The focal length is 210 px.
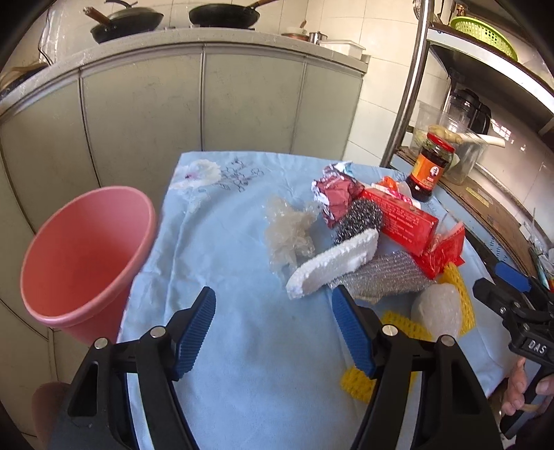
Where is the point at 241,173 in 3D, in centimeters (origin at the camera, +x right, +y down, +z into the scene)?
(-5.1, -9.2, 31.2)

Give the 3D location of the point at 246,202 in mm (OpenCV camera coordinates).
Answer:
(-38, -41, 270)

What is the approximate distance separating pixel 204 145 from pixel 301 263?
0.662 m

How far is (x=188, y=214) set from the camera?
9.07 inches

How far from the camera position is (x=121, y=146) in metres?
0.504

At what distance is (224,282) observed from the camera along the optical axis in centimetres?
18.4

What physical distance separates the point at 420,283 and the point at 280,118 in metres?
0.784

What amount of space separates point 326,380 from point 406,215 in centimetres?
17.9

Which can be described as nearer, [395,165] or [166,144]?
[395,165]

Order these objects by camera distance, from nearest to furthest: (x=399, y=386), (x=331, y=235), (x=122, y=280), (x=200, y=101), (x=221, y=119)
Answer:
1. (x=399, y=386)
2. (x=122, y=280)
3. (x=331, y=235)
4. (x=200, y=101)
5. (x=221, y=119)

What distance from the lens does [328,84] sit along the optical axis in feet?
2.428

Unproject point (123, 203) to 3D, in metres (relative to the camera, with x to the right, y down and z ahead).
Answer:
(-0.224, -0.047, 0.255)

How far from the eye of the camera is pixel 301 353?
0.146 metres

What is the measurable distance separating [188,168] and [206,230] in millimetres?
138

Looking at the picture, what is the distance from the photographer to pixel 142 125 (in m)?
0.505

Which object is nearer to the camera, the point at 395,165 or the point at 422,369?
the point at 422,369

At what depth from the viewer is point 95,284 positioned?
28.5cm

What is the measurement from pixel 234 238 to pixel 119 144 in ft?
1.966

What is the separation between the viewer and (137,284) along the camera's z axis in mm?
155

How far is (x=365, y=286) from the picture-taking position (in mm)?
178

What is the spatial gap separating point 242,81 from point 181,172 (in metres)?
0.508

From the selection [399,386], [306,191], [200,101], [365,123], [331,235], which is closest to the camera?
[399,386]

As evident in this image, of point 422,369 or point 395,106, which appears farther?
point 395,106
